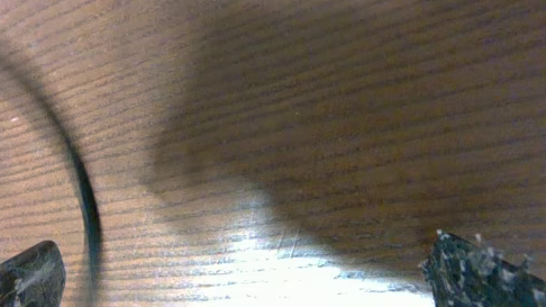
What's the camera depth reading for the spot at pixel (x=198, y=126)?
12.0 cm
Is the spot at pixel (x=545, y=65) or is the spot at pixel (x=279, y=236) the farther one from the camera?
the spot at pixel (x=279, y=236)
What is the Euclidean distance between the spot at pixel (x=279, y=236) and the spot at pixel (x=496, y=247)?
5.8 cm
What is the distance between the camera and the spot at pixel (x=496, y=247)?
10.2 cm
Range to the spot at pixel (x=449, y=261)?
9.0 cm
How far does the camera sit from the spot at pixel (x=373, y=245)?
10.9 cm
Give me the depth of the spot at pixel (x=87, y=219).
13.6 cm
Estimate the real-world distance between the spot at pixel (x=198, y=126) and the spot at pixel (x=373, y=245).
6.5 cm
